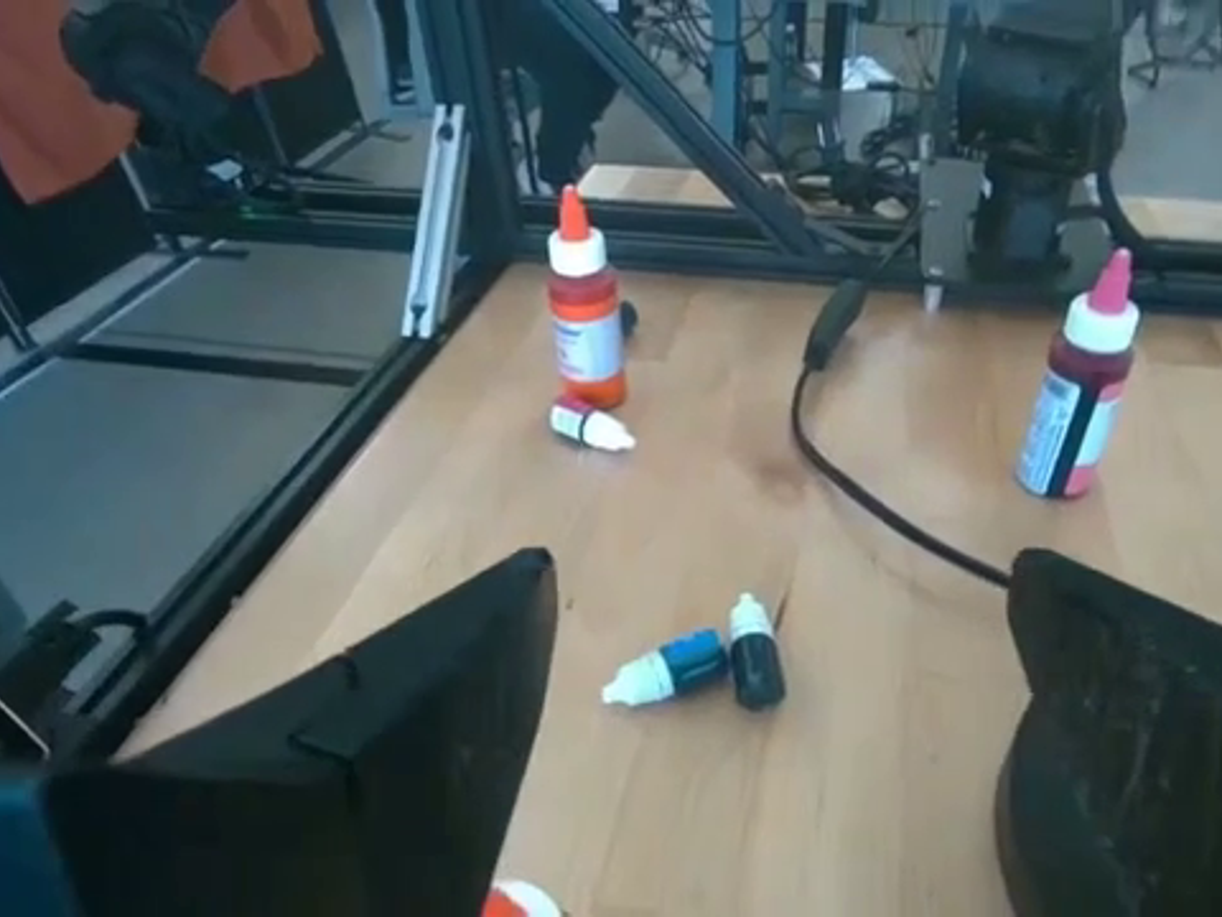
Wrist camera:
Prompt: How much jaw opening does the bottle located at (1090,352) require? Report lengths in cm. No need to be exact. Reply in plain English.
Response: The physical width of the bottle located at (1090,352) comes out to 3 cm.

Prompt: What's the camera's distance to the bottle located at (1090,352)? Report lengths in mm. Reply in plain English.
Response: Measured from the camera, the bottle located at (1090,352) is 346 mm away.

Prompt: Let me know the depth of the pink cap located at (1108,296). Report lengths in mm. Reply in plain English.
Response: The pink cap located at (1108,296) sits 336 mm from the camera.

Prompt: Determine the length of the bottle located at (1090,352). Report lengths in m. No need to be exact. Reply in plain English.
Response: The true length of the bottle located at (1090,352), not its pixel size, is 0.11 m.

